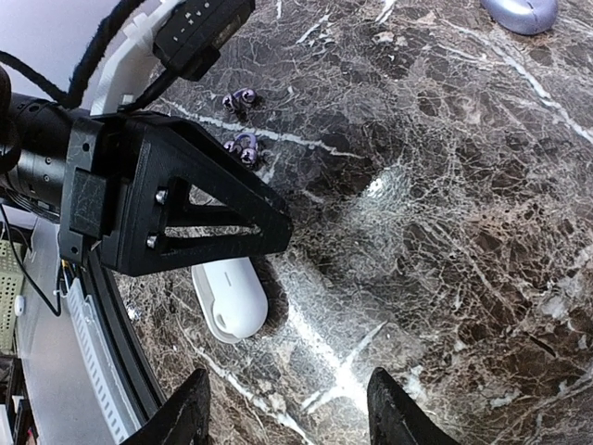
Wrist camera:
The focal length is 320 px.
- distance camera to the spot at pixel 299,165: 20.8 centimetres
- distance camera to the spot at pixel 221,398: 19.8 centimetres
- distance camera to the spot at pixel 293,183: 20.8 centimetres
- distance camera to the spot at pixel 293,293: 18.9 centimetres
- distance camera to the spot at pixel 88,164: 10.3 centimetres
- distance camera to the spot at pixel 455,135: 15.6 centimetres
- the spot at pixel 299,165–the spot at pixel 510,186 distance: 13.1 centimetres
